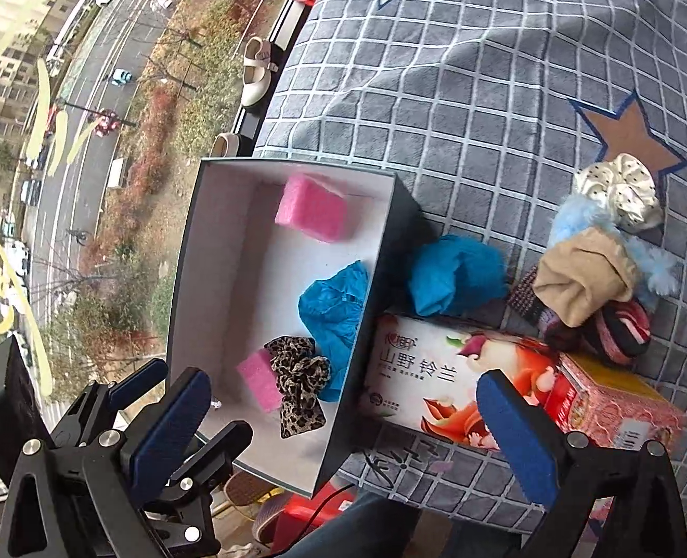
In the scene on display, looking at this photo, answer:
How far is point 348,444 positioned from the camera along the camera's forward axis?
0.963ft

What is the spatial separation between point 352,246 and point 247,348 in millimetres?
183

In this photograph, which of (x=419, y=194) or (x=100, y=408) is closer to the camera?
(x=100, y=408)

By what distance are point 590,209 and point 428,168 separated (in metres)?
0.16

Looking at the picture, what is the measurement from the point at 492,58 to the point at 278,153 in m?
0.27

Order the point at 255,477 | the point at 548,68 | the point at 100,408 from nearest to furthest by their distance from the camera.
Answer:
the point at 100,408, the point at 548,68, the point at 255,477

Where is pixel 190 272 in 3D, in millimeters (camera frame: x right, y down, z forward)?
(-161, -7, 310)

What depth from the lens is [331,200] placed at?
1.002 feet

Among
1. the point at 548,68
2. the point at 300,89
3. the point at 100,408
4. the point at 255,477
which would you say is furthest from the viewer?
the point at 255,477

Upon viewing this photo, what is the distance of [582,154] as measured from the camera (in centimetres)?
23.0

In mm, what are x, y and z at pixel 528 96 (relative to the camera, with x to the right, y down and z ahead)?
(188, -185, 247)

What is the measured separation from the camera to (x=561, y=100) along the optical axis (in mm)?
235

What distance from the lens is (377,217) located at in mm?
314

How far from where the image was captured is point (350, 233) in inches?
12.81

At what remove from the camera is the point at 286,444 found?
318mm

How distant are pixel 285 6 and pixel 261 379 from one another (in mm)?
1179

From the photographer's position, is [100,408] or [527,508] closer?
[100,408]

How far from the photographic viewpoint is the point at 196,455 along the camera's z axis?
0.412 feet

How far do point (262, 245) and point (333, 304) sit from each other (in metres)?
0.12

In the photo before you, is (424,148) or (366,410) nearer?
(366,410)

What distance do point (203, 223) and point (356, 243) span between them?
0.16m

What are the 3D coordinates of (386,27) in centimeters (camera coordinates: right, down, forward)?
(5.3, -30.9, 30.3)

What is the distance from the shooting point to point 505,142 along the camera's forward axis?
26.2 cm
